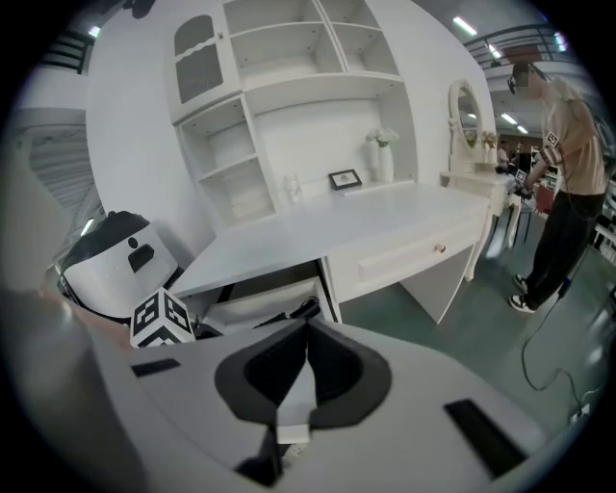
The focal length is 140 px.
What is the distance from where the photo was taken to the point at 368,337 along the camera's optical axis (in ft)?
0.247

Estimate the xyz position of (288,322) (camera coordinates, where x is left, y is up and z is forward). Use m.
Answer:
(0.016, -0.055, 0.099)

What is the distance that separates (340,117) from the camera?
2.004 feet

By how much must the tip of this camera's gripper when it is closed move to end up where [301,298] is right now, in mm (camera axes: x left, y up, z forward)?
(16, -90, 282)

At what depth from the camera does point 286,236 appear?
1.173 feet

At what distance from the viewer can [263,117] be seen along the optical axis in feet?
1.842

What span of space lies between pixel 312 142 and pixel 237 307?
0.804 meters

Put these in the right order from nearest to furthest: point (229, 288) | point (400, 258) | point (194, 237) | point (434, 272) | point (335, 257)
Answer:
point (335, 257), point (400, 258), point (229, 288), point (434, 272), point (194, 237)

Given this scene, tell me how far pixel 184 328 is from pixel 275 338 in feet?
0.550

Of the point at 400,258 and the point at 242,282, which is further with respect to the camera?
the point at 242,282

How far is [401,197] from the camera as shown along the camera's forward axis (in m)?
0.432

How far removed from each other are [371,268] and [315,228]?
6.31 inches

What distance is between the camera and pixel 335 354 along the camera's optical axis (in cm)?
7.3

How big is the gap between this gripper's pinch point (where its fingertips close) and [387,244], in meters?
0.244

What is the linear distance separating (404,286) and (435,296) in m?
0.289

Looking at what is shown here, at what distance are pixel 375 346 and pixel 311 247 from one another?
221mm

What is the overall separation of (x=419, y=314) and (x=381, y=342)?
104.2 centimetres

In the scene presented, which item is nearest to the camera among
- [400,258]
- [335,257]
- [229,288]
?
[335,257]

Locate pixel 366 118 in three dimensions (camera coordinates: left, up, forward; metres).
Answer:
(-0.314, 0.719, 0.622)

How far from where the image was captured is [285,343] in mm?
76

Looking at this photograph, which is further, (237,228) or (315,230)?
(237,228)

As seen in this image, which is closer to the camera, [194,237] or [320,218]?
[320,218]

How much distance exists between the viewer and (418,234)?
280mm

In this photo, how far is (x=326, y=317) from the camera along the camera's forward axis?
269 mm

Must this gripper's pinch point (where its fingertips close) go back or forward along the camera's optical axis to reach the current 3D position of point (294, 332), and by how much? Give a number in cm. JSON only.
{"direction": "back", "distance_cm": 2.0}

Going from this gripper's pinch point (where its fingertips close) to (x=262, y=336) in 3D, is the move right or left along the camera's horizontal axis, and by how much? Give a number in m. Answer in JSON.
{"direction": "left", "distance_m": 0.022}

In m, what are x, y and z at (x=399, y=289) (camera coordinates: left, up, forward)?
(-0.682, -0.318, 0.977)
